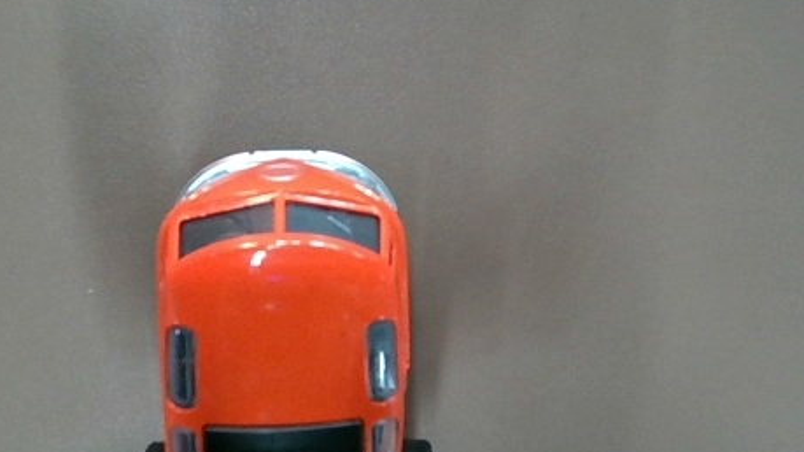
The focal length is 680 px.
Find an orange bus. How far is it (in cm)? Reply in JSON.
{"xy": [282, 260], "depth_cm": 11.2}
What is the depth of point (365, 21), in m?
0.159
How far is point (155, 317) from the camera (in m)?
0.168
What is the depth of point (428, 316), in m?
0.169
